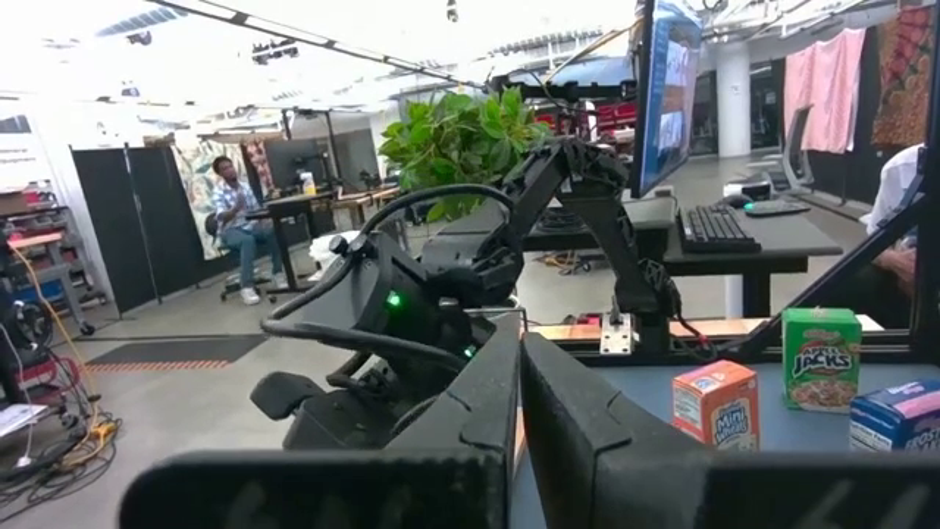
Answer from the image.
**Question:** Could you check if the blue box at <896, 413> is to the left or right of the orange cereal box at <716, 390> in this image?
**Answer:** right

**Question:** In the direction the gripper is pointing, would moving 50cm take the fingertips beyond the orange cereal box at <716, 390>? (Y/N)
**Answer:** Y

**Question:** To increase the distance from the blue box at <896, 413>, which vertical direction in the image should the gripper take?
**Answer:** up

